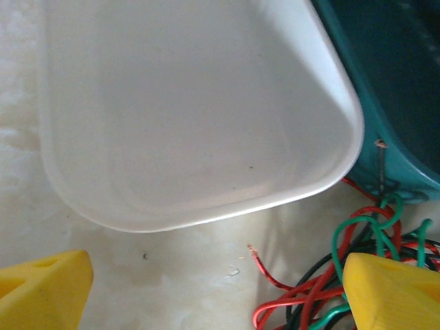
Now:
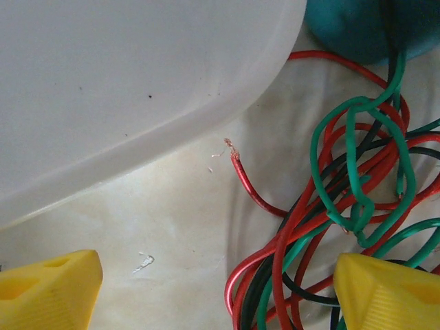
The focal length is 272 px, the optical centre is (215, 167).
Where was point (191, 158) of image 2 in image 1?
[271, 210]
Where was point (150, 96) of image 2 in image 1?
[251, 167]
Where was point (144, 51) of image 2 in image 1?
[250, 139]
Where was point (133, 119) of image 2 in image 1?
[238, 179]
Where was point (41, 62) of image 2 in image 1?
[190, 136]
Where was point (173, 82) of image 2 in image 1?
[266, 161]
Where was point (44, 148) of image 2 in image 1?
[183, 186]
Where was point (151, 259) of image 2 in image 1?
[237, 271]
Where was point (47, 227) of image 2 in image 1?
[177, 235]
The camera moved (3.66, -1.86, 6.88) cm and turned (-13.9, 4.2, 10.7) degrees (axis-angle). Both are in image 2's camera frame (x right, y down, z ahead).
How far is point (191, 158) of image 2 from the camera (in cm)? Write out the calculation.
Same point in image 1: (271, 210)
Lens distortion: small
Without the rotation = (271, 210) rotated by (13.9, -4.2, -10.7) degrees = (251, 135)
Disparity in x = 251 − 191 = 60 px
Pixels from centre = 251 − 215 = 36 px
Depth = (focal length × move right − pixels from centre × move ahead) / disparity = (272 × 3.66 − 36 × 6.88) / 60 = (995.52 − 247.68) / 60 = 747.84 / 60 = 12.5 cm
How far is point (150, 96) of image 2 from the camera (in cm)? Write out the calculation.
Same point in image 1: (251, 167)
Lens distortion: small
Without the rotation = (251, 167) rotated by (13.9, -4.2, -10.7) degrees = (225, 95)
Disparity in x = 225 − 150 = 75 px
Pixels from centre = 225 − 215 = 10 px
Depth = (focal length × move right − pixels from centre × move ahead) / disparity = (272 × 3.66 − 10 × 6.88) / 75 = (995.52 − 68.8) / 75 = 926.72 / 75 = 12.4 cm
